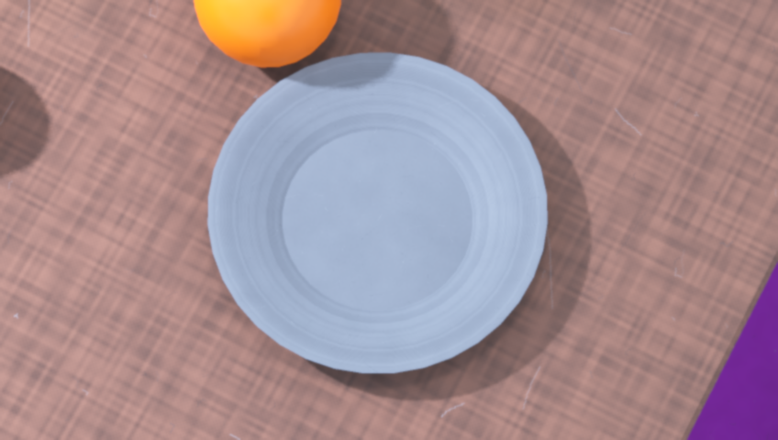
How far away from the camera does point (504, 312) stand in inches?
58.32

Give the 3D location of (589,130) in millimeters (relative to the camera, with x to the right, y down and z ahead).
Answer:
(105, -47, 1533)

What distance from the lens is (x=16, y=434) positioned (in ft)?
4.852

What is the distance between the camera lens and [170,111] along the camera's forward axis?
5.038 feet

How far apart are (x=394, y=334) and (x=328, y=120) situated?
122 mm

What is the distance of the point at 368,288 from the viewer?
1.500 meters

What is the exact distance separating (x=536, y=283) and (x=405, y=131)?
0.106m

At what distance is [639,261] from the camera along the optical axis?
1.510 metres

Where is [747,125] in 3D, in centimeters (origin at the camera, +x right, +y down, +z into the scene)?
(18.8, -5.0, 153.4)

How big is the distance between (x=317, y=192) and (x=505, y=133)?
0.334 ft

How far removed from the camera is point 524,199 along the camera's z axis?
4.935 ft

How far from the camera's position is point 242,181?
1509mm

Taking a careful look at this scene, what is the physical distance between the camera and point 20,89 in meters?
1.539

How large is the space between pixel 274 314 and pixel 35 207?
14.1cm
